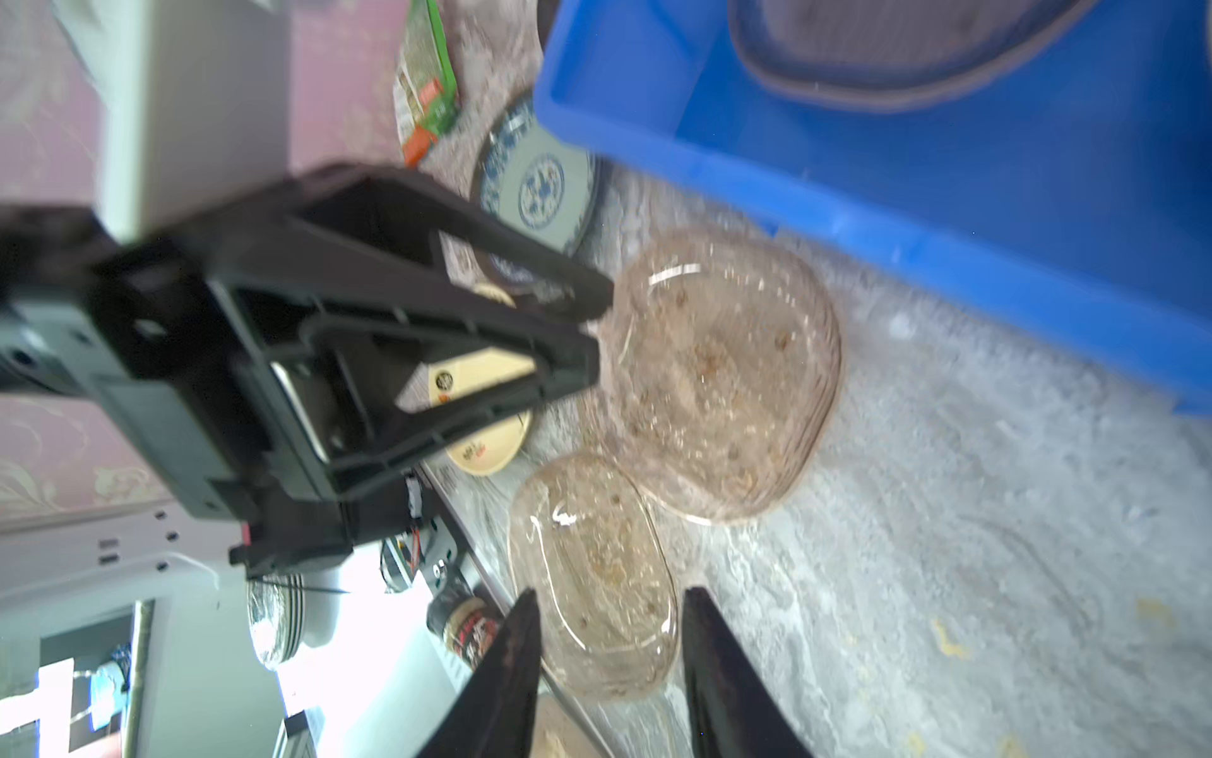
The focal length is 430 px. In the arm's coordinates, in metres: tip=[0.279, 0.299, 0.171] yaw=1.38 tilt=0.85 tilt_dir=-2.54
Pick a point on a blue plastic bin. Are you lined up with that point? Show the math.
Blue plastic bin: pixel (1029, 196)
Where the gripper would land, going straight down: (797, 496)
Offset right in the image ≈ 0.091 m
Offset up in the image ≈ 0.117 m
Image right, in the arm's axes = (cos(yaw), sin(yaw)) = (cos(1.38), sin(1.38)) = (0.190, 0.982)
Image up, in the arm's axes = (-sin(yaw), cos(yaw)) = (-0.982, 0.190)
Move = offset right × image right + offset up × image up = 0.091 × (0.190, 0.982) + 0.117 × (-0.982, 0.190) = (-0.098, 0.112) m
Goal = tip + move = (0.279, 0.299) + (-0.098, 0.112) = (0.181, 0.411) m
Distance to move = √((-0.098)² + 0.112²) = 0.149 m
Lined up (within 0.02 m)? 0.149 ≥ 0.02, so no
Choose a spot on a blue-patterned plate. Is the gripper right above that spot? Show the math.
Blue-patterned plate: pixel (536, 177)
Where the gripper would land, going straight down: (797, 496)
Offset right in the image ≈ -0.190 m
Offset up in the image ≈ 0.220 m
Image right, in the arm's axes = (cos(yaw), sin(yaw)) = (cos(1.38), sin(1.38)) = (0.190, 0.982)
Image up, in the arm's axes = (-sin(yaw), cos(yaw)) = (-0.982, 0.190)
Move = offset right × image right + offset up × image up = -0.190 × (0.190, 0.982) + 0.220 × (-0.982, 0.190) = (-0.252, -0.145) m
Goal = tip + move = (0.279, 0.299) + (-0.252, -0.145) = (0.027, 0.154) m
Distance to move = √((-0.252)² + (-0.145)²) = 0.291 m
Lined up (within 0.02 m)? 0.291 ≥ 0.02, so no
